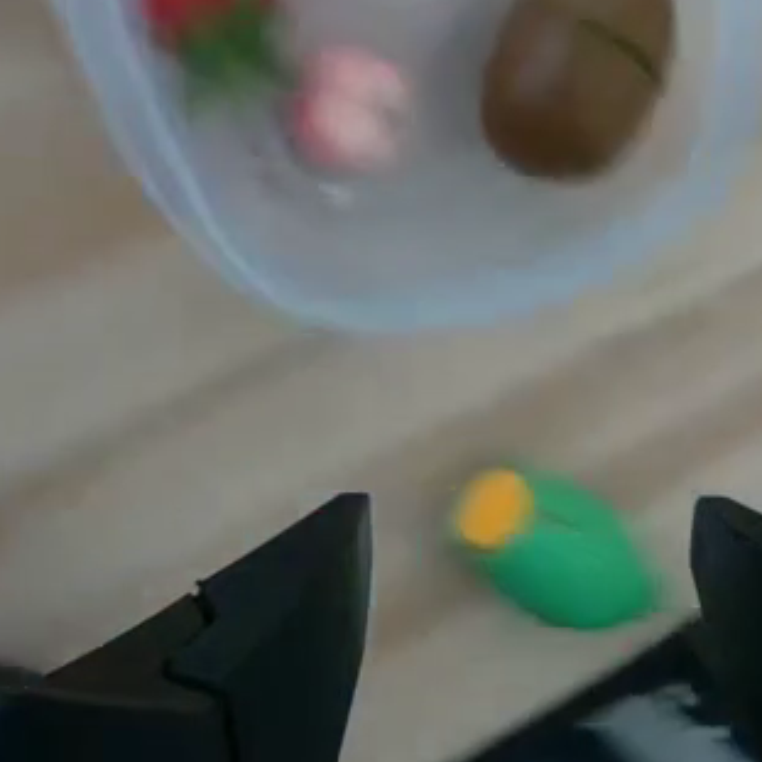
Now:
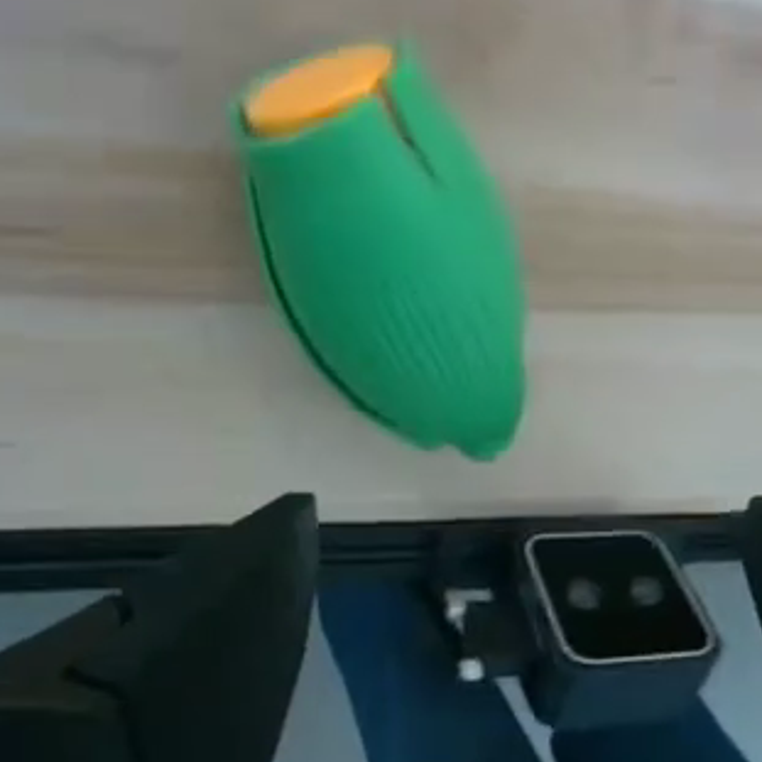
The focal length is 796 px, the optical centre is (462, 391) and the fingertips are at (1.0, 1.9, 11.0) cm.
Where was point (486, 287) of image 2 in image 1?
[609, 551]
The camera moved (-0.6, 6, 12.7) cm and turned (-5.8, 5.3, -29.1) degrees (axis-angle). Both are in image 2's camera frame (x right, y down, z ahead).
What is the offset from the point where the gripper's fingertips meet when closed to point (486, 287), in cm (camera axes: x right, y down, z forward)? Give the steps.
Match in image 1: (609, 551)
Lens distortion: small
Without the rotation = (609, 551) rotated by (5.8, -5.3, 29.1) degrees = (461, 502)
Shift in y = 502 − 287 = 215 px
Pixels from centre = 502 − 391 = 111 px
Depth = (focal length × move down − pixels from centre × move ahead) / shift = (796 × 6 − 111 × 12.7) / 215 = (4776 − 1409.7) / 215 = 3366.3 / 215 = 15.7 cm
Right of the camera = (x − centre x) × depth / focal length = (486 − 462) × 15.7 / 796 = 0.5 cm
Down from the camera = (y − centre y) × depth / focal length = (287 − 391) × 15.7 / 796 = -2.1 cm
From the fingertips = (right, down, depth) − fingertips = (0.5, -2.1, 15.7) − (1.0, 1.9, 11.0) = (-0.5, -4.0, 4.7) cm
Between the fingers? no
